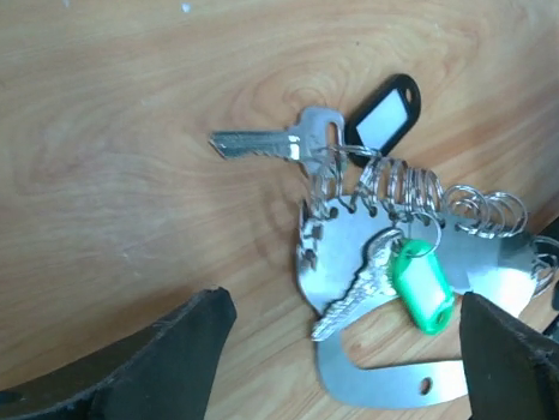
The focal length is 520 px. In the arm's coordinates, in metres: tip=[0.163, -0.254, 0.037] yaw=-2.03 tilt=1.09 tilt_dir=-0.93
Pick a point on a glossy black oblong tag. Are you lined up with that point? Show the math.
Glossy black oblong tag: at (378, 124)
Going straight down, the gripper lands at: (276, 295)
Offset right in the picture ≈ 0.043 m
Offset up in the picture ≈ 0.064 m
Picture right, in the arm's axes = (cos(yaw), sin(yaw)) = (cos(-2.03), sin(-2.03)) = (-0.443, -0.896)
Picture up, in the arm's axes = (-sin(yaw), cos(yaw)) = (0.896, -0.443)
Move = offset right × picture right + offset up × picture up = 0.043 × (-0.443, -0.896) + 0.064 × (0.896, -0.443) = (0.038, -0.067) m
Goal = tip + move = (0.163, -0.254) + (0.038, -0.067) = (0.201, -0.321) m
Distance to move = √(0.038² + (-0.067)²) = 0.077 m
Lined up (within 0.02 m)? 0.077 ≥ 0.02, so no
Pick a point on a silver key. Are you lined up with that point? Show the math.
Silver key: at (371, 285)
Going straight down, the gripper lands at: (276, 295)
Offset right in the picture ≈ 0.041 m
Offset up in the picture ≈ 0.003 m
Picture right, in the arm's axes = (cos(yaw), sin(yaw)) = (cos(-2.03), sin(-2.03)) = (-0.443, -0.896)
Picture up, in the arm's axes = (-sin(yaw), cos(yaw)) = (0.896, -0.443)
Move = offset right × picture right + offset up × picture up = 0.041 × (-0.443, -0.896) + 0.003 × (0.896, -0.443) = (-0.015, -0.038) m
Goal = tip + move = (0.163, -0.254) + (-0.015, -0.038) = (0.148, -0.292) m
Distance to move = √((-0.015)² + (-0.038)²) = 0.041 m
Lined up (within 0.02 m)? 0.041 ≥ 0.02, so no
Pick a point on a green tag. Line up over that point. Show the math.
Green tag: at (418, 274)
Going straight down, the gripper lands at: (276, 295)
Offset right in the picture ≈ 0.063 m
Offset up in the picture ≈ 0.006 m
Picture right, in the arm's axes = (cos(yaw), sin(yaw)) = (cos(-2.03), sin(-2.03)) = (-0.443, -0.896)
Picture up, in the arm's axes = (-sin(yaw), cos(yaw)) = (0.896, -0.443)
Move = offset right × picture right + offset up × picture up = 0.063 × (-0.443, -0.896) + 0.006 × (0.896, -0.443) = (-0.023, -0.059) m
Goal = tip + move = (0.163, -0.254) + (-0.023, -0.059) = (0.140, -0.313) m
Distance to move = √((-0.023)² + (-0.059)²) = 0.063 m
Already lined up (within 0.02 m)? 0.063 ≥ 0.02, so no
